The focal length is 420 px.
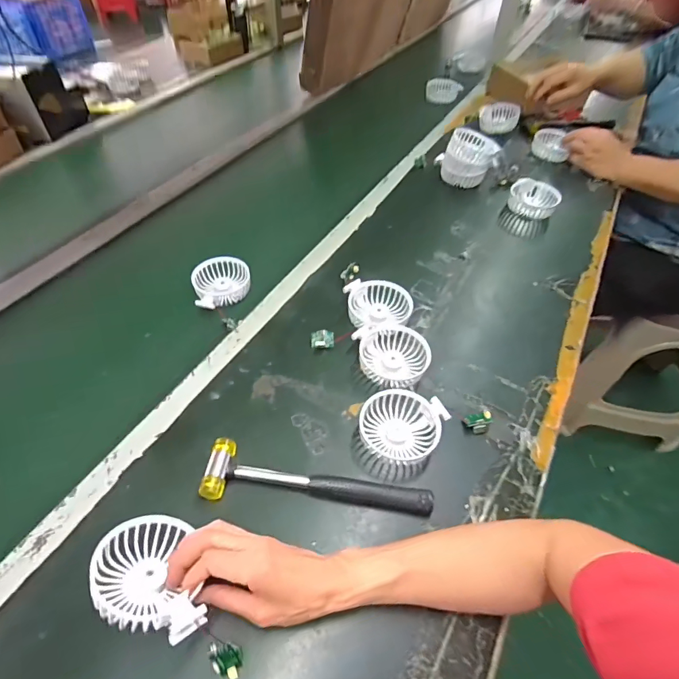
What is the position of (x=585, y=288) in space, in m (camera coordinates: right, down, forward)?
(0.393, -0.079, 0.694)

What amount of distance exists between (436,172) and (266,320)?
20.71 inches

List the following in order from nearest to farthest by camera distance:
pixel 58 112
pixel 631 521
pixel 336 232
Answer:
pixel 336 232, pixel 58 112, pixel 631 521

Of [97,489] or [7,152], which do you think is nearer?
[97,489]

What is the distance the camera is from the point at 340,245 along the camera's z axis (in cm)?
73.4

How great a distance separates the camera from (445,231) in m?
0.779

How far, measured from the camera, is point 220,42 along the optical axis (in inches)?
53.74

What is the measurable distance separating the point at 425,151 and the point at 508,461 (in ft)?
2.337

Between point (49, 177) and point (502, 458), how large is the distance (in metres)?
1.258

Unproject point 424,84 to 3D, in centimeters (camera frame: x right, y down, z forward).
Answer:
(23.6, -70.6, 122.4)

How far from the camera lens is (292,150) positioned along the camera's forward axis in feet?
3.749

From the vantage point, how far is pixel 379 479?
0.469 meters

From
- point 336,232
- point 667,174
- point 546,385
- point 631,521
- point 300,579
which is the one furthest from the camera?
point 631,521

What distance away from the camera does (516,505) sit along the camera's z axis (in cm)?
45.1

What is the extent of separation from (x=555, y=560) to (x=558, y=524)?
0.031m

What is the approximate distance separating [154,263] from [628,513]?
1333mm

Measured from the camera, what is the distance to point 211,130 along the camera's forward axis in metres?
1.263

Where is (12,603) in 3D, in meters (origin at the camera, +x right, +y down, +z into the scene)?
(-0.292, 0.237, 0.354)

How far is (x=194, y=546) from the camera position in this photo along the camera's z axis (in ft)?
1.134

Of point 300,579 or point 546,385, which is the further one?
point 546,385

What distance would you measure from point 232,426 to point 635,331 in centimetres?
105.9

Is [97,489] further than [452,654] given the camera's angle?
Yes

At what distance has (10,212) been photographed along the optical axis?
105.1 cm
